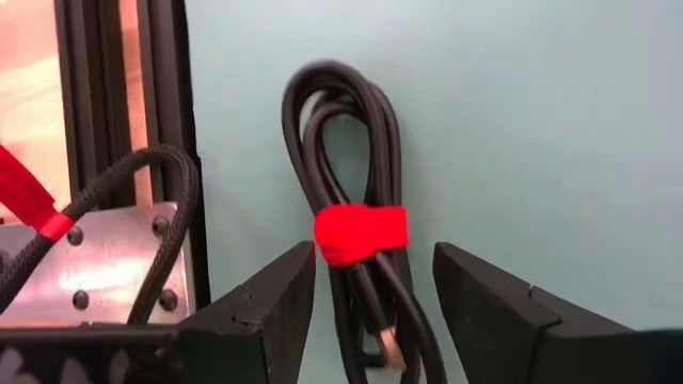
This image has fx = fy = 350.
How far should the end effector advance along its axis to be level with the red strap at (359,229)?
1.3 centimetres
